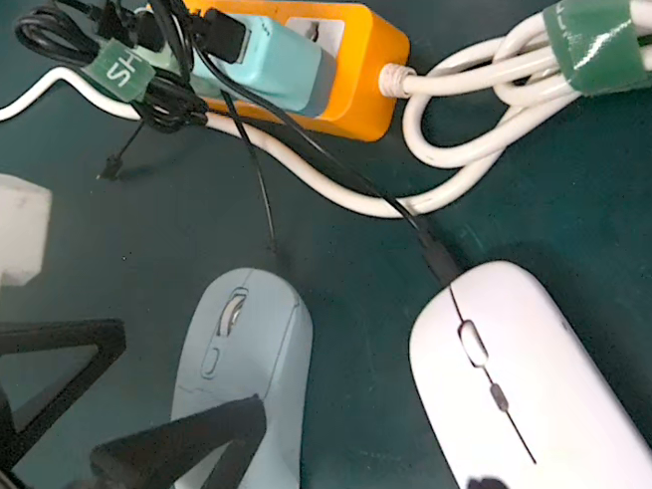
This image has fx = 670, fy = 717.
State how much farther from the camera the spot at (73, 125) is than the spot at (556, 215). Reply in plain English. The spot at (73, 125) is more remote from the camera than the spot at (556, 215) by 0.187 m.
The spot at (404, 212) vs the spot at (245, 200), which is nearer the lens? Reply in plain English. Looking at the spot at (404, 212) and the spot at (245, 200), the camera sits closer to the spot at (404, 212).
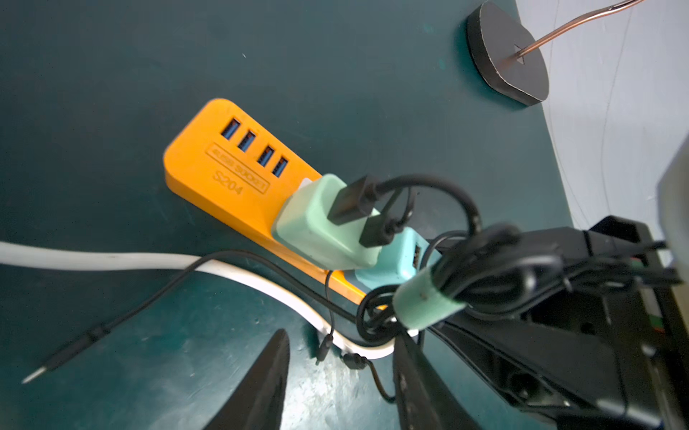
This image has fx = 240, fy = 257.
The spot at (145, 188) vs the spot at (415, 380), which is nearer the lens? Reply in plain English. Looking at the spot at (145, 188) and the spot at (415, 380), the camera sits closer to the spot at (415, 380).
